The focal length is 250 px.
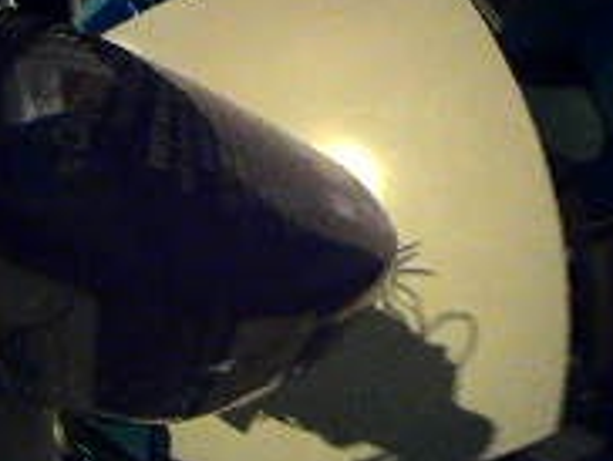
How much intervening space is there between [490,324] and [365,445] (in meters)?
0.185

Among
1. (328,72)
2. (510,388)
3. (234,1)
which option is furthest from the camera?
(234,1)

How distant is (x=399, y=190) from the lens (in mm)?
247

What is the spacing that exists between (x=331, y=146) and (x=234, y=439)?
1.187 ft

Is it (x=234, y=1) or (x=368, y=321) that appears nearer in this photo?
(x=368, y=321)

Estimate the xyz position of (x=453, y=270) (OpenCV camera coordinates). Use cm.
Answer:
(14.6, 4.2, 22.6)

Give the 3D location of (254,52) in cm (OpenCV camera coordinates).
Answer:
(-7.8, -25.4, 30.7)

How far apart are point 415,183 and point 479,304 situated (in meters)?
0.143

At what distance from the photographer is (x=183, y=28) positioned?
35.0 centimetres

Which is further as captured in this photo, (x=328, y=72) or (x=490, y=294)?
(x=328, y=72)

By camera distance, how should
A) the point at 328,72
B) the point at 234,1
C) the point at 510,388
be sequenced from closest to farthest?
the point at 510,388 < the point at 328,72 < the point at 234,1

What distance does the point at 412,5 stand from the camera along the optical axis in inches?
10.84

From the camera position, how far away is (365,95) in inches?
10.54

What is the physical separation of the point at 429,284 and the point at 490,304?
7.2 centimetres

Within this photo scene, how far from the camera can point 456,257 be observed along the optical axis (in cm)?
22.7

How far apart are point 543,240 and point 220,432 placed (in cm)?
43.6

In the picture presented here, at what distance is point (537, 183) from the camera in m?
0.216

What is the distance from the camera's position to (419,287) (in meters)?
0.231

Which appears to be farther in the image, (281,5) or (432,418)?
(281,5)

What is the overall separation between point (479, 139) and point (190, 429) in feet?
1.631

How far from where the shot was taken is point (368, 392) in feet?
0.737

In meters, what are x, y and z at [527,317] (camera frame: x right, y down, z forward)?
(0.235, 0.098, 0.202)

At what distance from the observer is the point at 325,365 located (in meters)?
0.237
